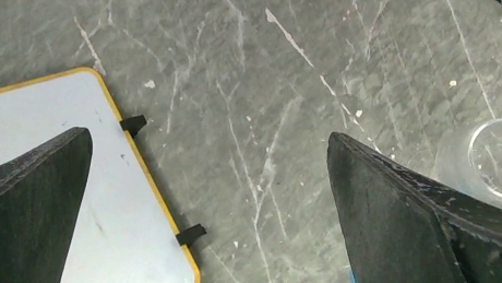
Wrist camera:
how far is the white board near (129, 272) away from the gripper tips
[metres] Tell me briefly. The separation between the fingertips and the white board near (129, 272) measures 0.340 m.
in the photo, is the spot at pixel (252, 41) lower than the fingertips No.
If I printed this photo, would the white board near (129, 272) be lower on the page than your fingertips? Yes.
